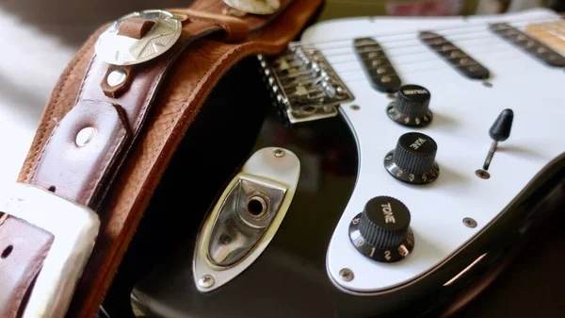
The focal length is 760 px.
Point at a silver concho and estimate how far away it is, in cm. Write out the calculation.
Location: (142, 45)
Edge pixels: (96, 54), (181, 24)
Apparent span = √((181 - 96)² + (54 - 24)²) = 90 px
True span ≈ 5.3 cm
Depth = focal length × true span / apparent span = 760 × 5.3 / 90 = 44.8 cm
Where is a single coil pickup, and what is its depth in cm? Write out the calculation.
Location: (455, 56)
Edge pixels: (420, 32), (488, 77)
Apparent span = √((488 - 420)² + (77 - 32)²) = 82 px
True span ≈ 6.3 cm
Depth = focal length × true span / apparent span = 760 × 6.3 / 82 = 58.4 cm
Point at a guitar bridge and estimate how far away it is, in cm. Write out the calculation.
Location: (304, 84)
Edge pixels: (260, 55), (336, 107)
Apparent span = √((336 - 260)² + (107 - 55)²) = 92 px
True span ≈ 6.5 cm
Depth = focal length × true span / apparent span = 760 × 6.5 / 92 = 53.7 cm
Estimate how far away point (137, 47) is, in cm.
45.1
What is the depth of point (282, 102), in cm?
52.8
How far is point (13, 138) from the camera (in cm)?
50.0
